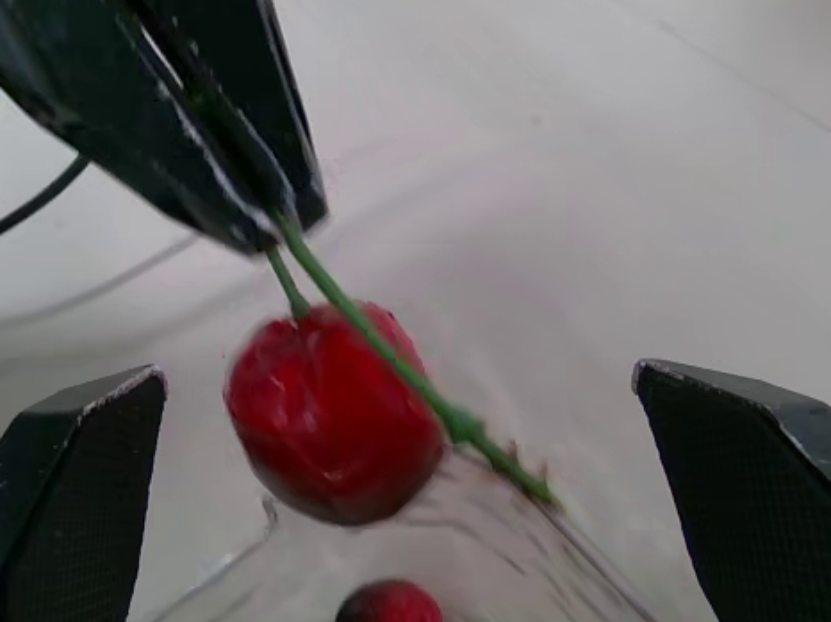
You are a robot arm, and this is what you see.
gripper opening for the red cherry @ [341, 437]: 3.0 cm.
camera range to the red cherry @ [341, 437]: 8.8 cm.
